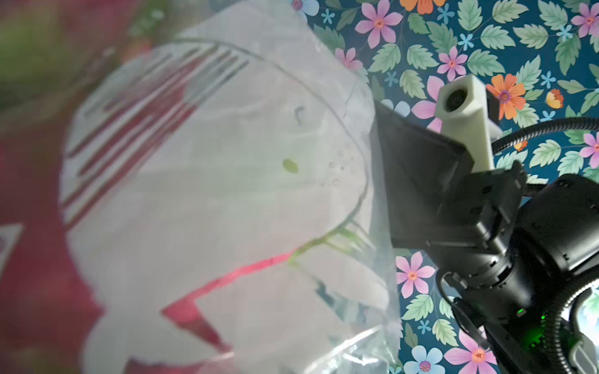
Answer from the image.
is pixel column 522, row 57 behind pixel column 521, row 339 depth-wise
Answer yes or no. Yes
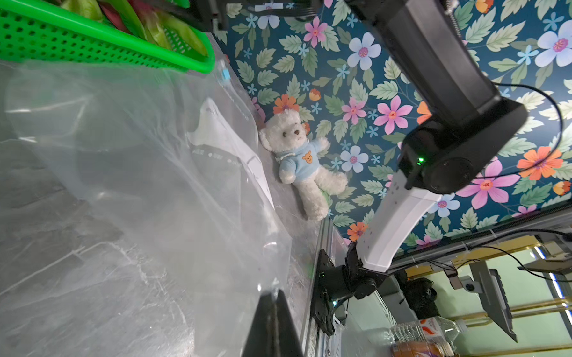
is pixel column 119, row 349 behind pixel column 275, row 47 depth-wise
Answer yes or no. No
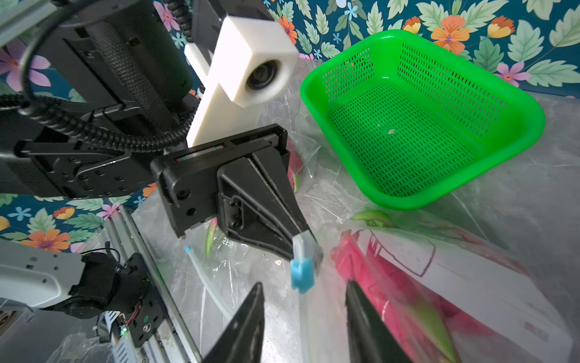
is pixel column 535, row 17 behind pixel column 130, row 331 depth-wise
Answer yes or no. No
